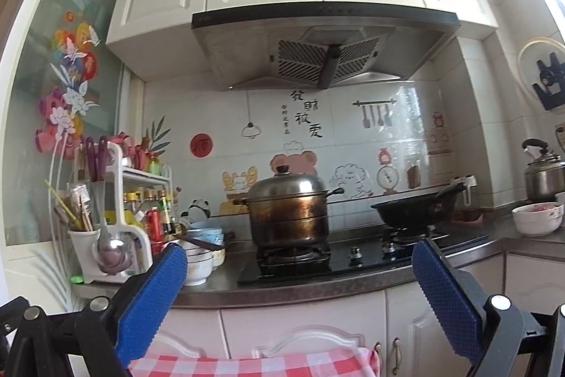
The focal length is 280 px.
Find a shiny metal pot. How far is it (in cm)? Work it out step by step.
Location: (289, 212)
Endpoints: (247, 197), (327, 225)
Size in pixels = sqrt((327 - 247)**2 + (225 - 197)**2) = 85 px
True size ~ 25.7 cm
Distance = focal length * true size / size in pixels = 280 * 25.7 / 85 = 84.7 cm
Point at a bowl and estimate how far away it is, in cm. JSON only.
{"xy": [527, 216], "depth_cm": 54.1}
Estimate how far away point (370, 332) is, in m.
0.60
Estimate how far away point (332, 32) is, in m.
0.81
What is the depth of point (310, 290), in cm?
58.2
